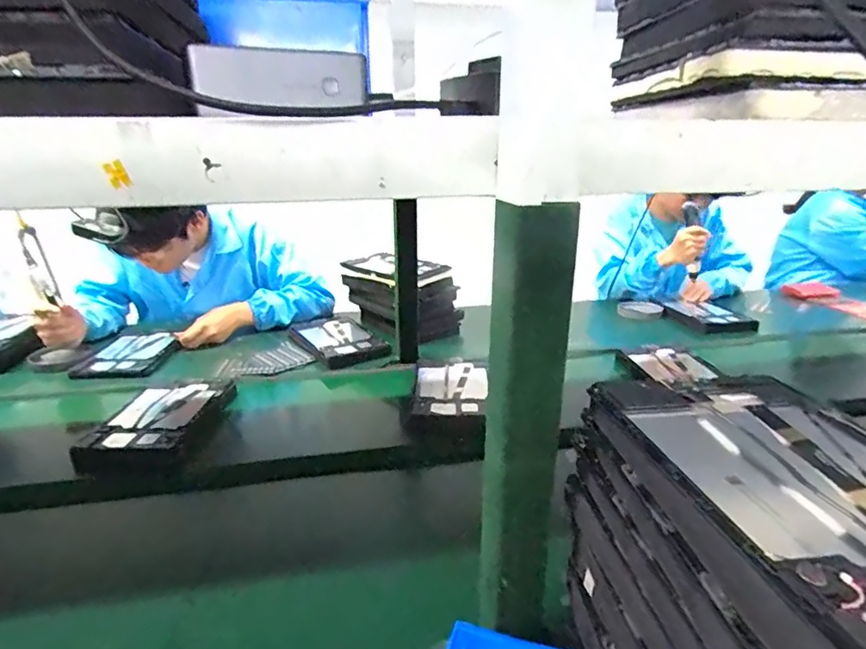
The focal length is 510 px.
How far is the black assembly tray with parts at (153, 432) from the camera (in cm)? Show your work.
Opposite edges: (75, 471), (235, 385)
Physical span ~ 31.5 cm
Span in the image = sqrt((235 - 75)**2 + (471 - 385)**2) = 182 px
Distance from the camera = focal length * physical span / span in the image = 510 * 31.5 / 182 = 88.3 cm
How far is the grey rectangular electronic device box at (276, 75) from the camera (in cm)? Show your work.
Opposite edges: (190, 73), (365, 81)
Physical span ~ 12.3 cm
Span in the image = sqrt((365 - 190)**2 + (81 - 73)**2) = 175 px
Distance from the camera = focal length * physical span / span in the image = 510 * 12.3 / 175 = 35.8 cm
